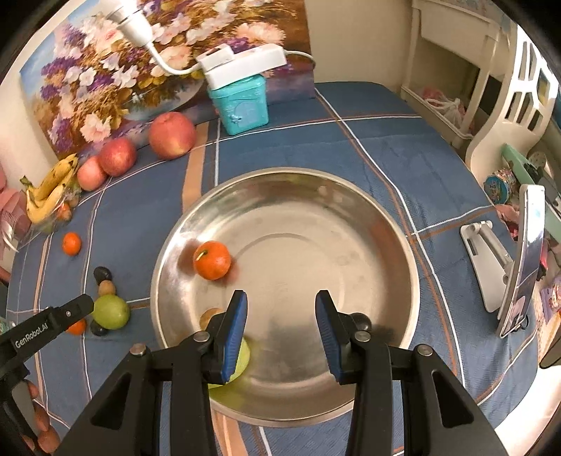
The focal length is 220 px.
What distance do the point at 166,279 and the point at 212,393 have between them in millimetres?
109

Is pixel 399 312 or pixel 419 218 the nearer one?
pixel 399 312

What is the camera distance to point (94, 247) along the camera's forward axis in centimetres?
23.5

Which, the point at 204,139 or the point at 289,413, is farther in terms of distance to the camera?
the point at 204,139

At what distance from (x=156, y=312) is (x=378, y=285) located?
0.645ft

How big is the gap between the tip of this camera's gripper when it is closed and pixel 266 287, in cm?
6.3

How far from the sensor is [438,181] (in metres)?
0.222

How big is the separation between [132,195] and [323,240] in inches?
11.08

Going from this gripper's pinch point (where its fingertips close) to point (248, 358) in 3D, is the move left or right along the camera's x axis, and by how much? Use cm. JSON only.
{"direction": "left", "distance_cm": 2.5}

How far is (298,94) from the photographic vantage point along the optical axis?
32.4 centimetres

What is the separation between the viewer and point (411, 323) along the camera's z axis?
5.17 inches

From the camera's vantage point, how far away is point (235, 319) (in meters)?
0.091

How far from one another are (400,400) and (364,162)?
0.266m

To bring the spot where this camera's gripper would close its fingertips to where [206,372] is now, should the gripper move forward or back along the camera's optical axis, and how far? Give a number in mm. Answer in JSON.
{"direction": "back", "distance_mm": 68}

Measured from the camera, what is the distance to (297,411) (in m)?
0.119

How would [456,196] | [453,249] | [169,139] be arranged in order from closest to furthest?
[453,249]
[456,196]
[169,139]

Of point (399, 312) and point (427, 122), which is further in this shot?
point (427, 122)

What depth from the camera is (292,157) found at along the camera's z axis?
0.253m

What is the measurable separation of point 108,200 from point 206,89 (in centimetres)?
25.2

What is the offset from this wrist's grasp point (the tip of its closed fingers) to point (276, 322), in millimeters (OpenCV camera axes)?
(-4, 33, 47)

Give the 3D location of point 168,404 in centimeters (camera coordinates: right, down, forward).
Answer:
(-10.8, 15.9, 14.2)

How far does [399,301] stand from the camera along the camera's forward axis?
15.1 centimetres

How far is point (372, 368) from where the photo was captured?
2.19 inches

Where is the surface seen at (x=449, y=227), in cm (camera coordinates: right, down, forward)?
(19.6, -1.6, 19.2)

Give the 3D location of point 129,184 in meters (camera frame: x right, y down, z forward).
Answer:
(-0.246, -0.093, 0.280)

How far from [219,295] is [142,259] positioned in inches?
4.38

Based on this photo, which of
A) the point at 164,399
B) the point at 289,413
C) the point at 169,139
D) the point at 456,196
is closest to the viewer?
the point at 289,413
